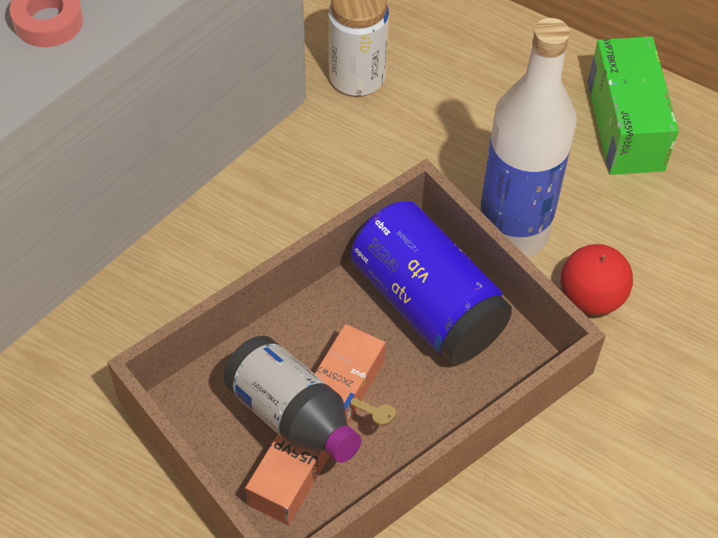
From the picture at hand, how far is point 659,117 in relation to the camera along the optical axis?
1419 millimetres

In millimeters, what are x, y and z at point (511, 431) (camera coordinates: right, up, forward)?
(144, -154, 1295)

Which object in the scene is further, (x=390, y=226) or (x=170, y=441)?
(x=390, y=226)

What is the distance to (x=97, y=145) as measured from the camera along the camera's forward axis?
4.118 ft

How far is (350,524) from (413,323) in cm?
22.5

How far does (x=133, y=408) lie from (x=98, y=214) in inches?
7.69

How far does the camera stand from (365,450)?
128.7 cm

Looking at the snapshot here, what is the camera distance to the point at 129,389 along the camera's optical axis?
1.237 meters

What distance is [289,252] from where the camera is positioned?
131.9 cm

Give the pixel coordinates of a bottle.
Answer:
[290, 399]

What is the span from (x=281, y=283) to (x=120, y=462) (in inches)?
9.07

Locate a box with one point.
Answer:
(301, 469)

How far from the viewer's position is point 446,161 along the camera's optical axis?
1.474 metres

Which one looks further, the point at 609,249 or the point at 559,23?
the point at 609,249

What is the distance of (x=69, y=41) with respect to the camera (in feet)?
3.938

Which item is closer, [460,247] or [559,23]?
[559,23]

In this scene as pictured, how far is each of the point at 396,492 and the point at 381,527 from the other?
57 mm

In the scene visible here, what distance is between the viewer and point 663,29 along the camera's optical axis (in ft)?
5.332

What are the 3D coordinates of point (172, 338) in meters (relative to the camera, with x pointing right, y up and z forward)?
(-0.173, -0.064, 1.276)
